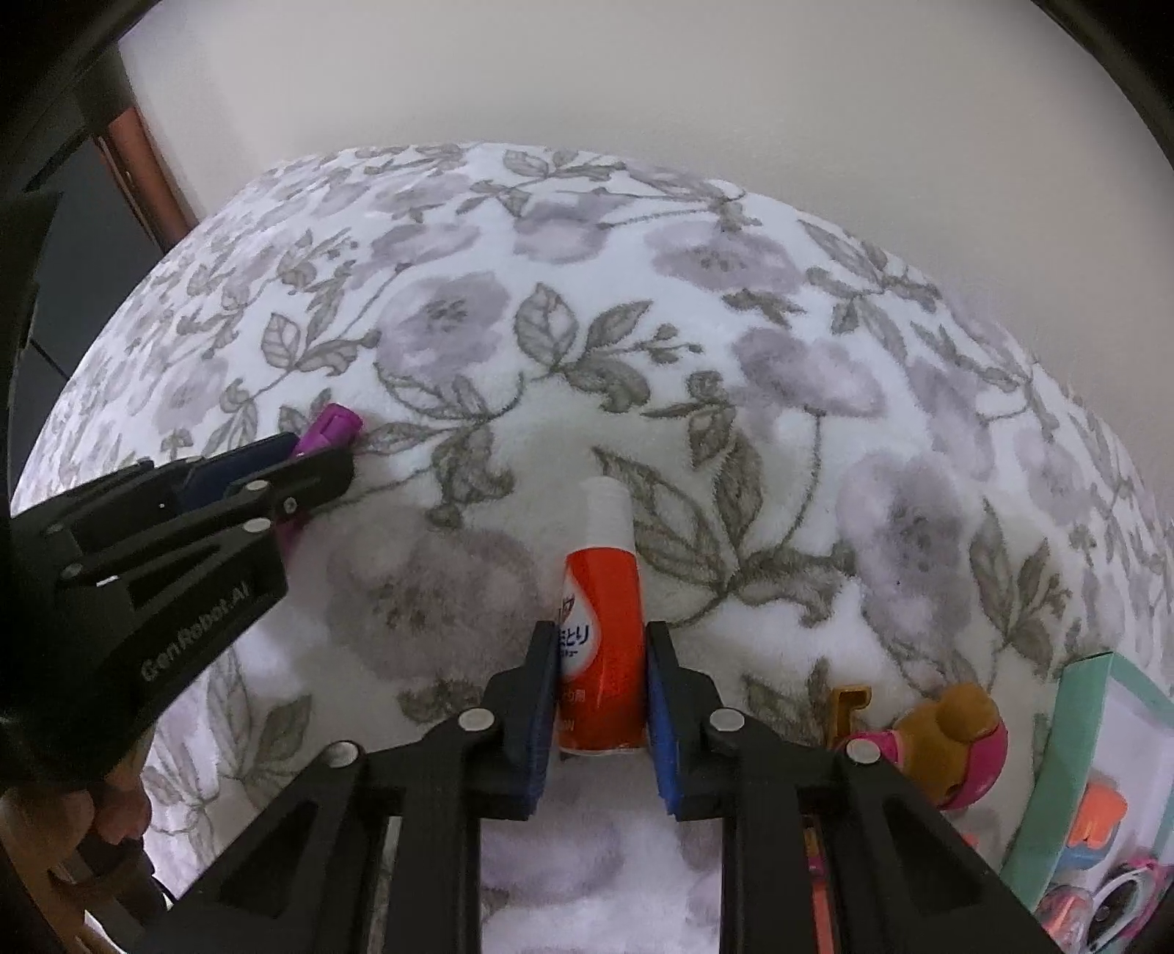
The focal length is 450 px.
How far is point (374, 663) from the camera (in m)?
0.125
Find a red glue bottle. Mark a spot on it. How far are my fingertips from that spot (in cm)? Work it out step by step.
Where the fingertips would meet: at (599, 641), depth ≈ 12.9 cm
Red glue bottle: at (601, 617), depth ≈ 10.7 cm
Ahead = object depth − fingertip depth = 10.7 − 12.9 = -2.2 cm
Right of the fingertips ≈ 0.0 cm
Down from the fingertips ≈ -1.2 cm
Straight-line distance = √(ahead² + right² + down²) = √((-2.2)² + 0.0² + (-1.2)²) = 2.5 cm
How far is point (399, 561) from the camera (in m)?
0.138
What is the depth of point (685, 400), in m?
0.158
